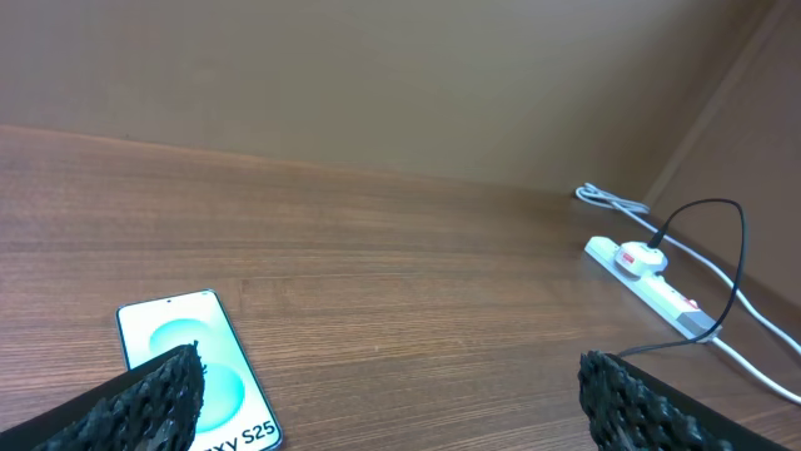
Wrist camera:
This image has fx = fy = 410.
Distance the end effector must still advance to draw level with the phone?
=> 157 mm
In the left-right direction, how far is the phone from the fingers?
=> left 169 mm
